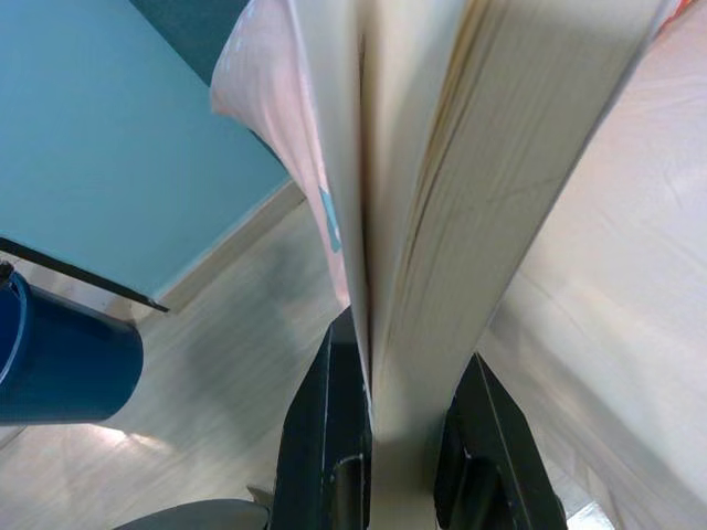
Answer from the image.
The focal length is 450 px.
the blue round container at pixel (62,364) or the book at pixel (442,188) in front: book
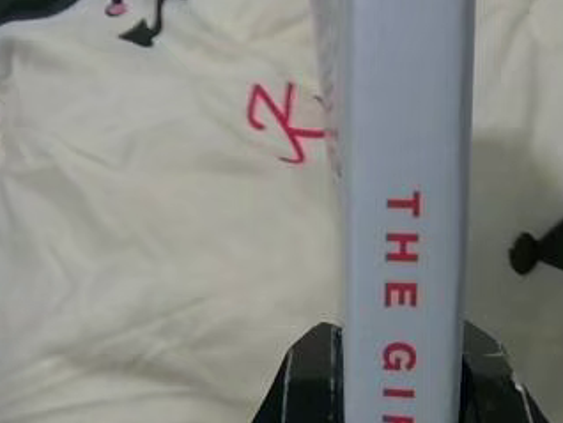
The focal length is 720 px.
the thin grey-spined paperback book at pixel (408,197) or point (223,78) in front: thin grey-spined paperback book at pixel (408,197)
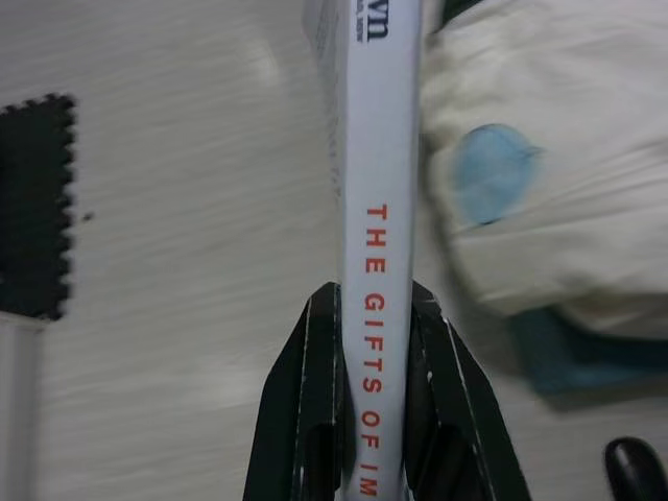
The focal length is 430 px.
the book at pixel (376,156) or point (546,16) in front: book at pixel (376,156)
